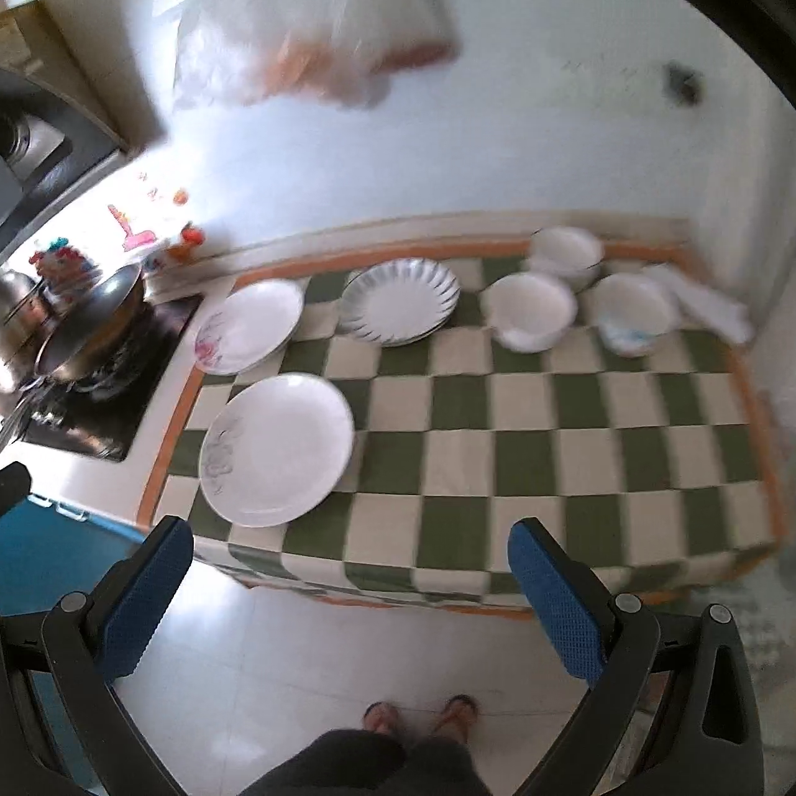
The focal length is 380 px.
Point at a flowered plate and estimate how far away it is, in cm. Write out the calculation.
Position in the image: (250, 327)
Edges: (196, 361), (302, 290)
Size in the image = √((302 - 196)² + (361 - 290)²) = 128 px
Real size ≈ 22.2 cm
Distance = focal length × real size / size in the image = 380 × 22.2 / 128 = 65.9 cm
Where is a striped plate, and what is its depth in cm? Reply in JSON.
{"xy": [400, 302], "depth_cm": 58.4}
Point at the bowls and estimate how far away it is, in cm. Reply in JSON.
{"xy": [529, 309], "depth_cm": 47.1}
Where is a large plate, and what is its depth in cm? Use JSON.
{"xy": [278, 448], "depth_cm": 50.2}
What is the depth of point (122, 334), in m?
0.617
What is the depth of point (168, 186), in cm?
63.0
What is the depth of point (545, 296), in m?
0.452
